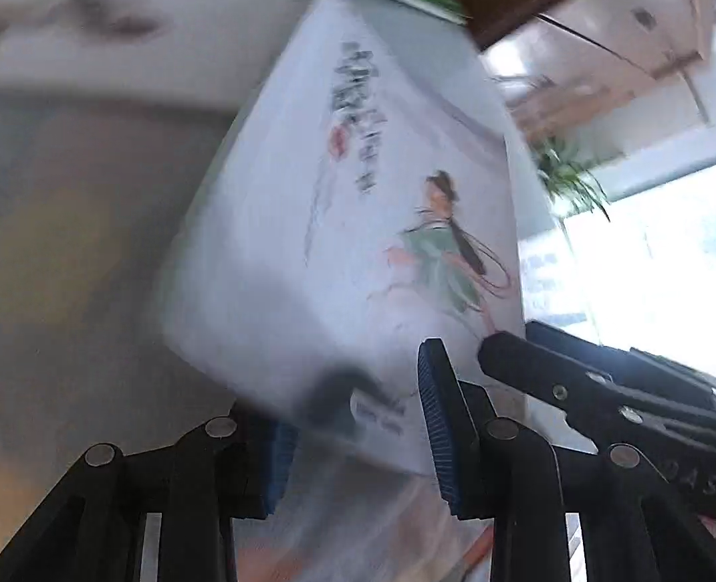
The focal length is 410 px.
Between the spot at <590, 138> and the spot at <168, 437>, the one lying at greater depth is the spot at <590, 138>.
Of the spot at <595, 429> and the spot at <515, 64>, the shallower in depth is the spot at <595, 429>.
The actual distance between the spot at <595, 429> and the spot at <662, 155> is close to 162.8 centimeters.
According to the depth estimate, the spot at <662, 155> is 118.9 centimeters from the camera.
